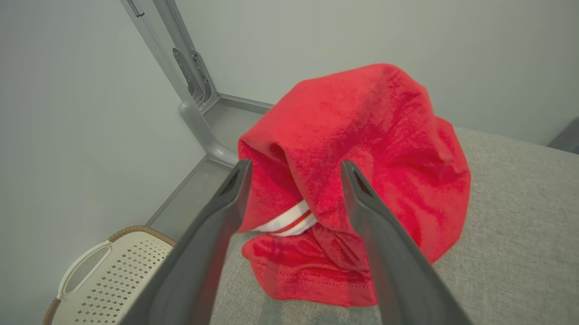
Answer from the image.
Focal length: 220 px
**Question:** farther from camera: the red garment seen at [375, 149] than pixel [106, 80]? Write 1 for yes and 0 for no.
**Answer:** 0

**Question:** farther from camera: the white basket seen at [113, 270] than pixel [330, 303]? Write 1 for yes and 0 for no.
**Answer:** 1

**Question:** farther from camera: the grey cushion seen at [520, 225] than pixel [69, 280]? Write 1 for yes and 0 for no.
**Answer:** 0

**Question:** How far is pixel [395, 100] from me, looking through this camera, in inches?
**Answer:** 5.7 inches, roughly.

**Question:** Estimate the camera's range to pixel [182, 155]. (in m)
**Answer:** About 0.557 metres.

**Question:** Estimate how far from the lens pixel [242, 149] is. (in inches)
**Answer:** Looks like 5.3 inches.

